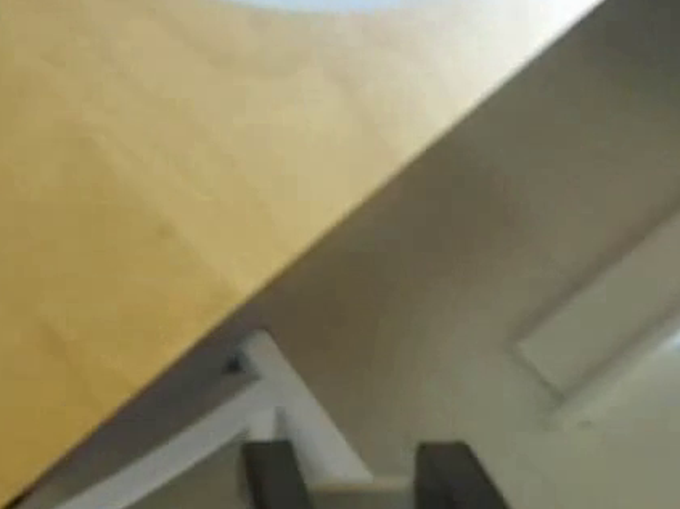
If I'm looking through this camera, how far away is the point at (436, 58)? 0.59 m.
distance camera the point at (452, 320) 1.51 m.
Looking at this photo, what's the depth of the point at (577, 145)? 1.60 m.
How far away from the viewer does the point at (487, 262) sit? 1.54 m.
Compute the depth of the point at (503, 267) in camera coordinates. 1.53 m.
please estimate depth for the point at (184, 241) 0.57 m.
